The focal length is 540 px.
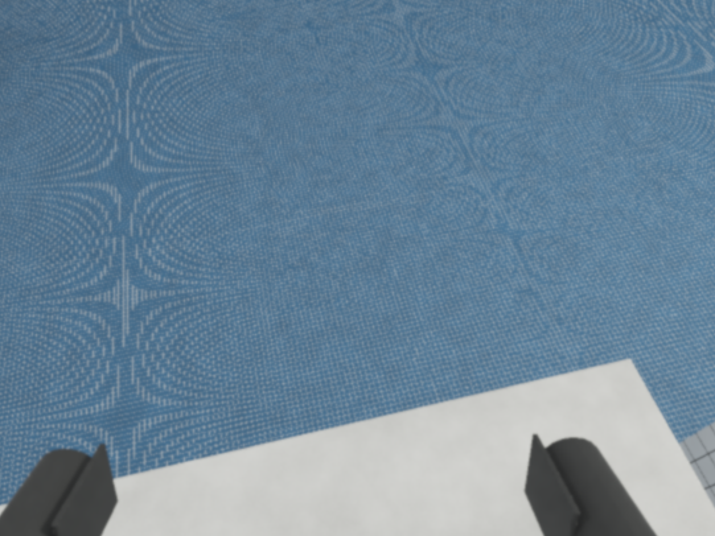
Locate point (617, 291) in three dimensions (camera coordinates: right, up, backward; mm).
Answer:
(728, -65, -1530)

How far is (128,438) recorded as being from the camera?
4.318 ft

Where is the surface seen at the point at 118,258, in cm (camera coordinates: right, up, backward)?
(-73.3, 3.0, -163.1)

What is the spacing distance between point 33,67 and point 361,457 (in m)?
2.42

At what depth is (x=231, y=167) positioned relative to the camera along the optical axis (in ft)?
6.03

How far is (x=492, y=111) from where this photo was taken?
1.96 m

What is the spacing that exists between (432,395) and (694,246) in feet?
3.01

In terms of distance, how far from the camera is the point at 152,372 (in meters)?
1.42

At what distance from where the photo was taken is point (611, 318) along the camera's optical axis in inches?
58.30

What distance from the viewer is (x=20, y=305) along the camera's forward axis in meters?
1.54

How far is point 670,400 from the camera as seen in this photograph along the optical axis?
1349mm

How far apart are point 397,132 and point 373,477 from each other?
166.2 cm

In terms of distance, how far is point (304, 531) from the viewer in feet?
1.18

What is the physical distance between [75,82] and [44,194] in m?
0.59

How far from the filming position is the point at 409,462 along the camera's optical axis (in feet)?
1.26

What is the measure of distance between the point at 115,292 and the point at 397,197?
907 mm

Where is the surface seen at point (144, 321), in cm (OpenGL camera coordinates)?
(-60.2, -15.1, -150.4)
